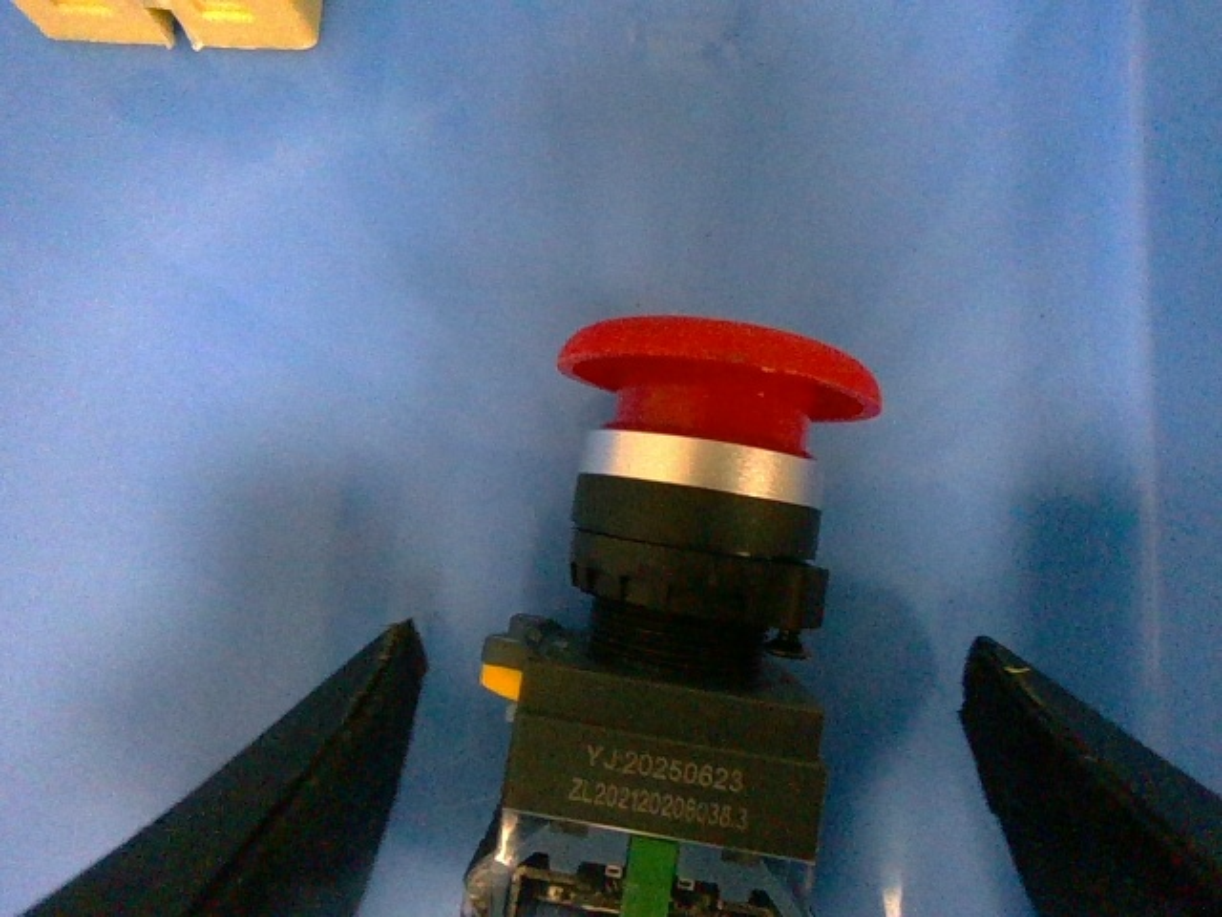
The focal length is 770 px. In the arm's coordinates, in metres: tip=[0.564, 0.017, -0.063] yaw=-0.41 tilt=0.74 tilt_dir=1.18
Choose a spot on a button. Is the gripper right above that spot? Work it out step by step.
Button: pixel (678, 575)
Where the gripper would land: (677, 630)
Error right in the image ≈ -0.002 m
Error up in the image ≈ 0.006 m
Image right, in the arm's axes = (cos(yaw), sin(yaw)) = (cos(-0.41), sin(-0.41)) = (0.917, -0.399)
Image up, in the arm's axes = (-sin(yaw), cos(yaw)) = (0.399, 0.917)
Move = error right × image right + error up × image up = -0.002 × (0.917, -0.399) + 0.006 × (0.399, 0.917) = (0.001, 0.006) m
New position = tip + move = (0.564, 0.017) + (0.001, 0.006) = (0.565, 0.023) m
Length of the move = √(0.001² + 0.006²) = 0.006 m
Lined up (within 0.02 m)? 0.006 < 0.02, so yes
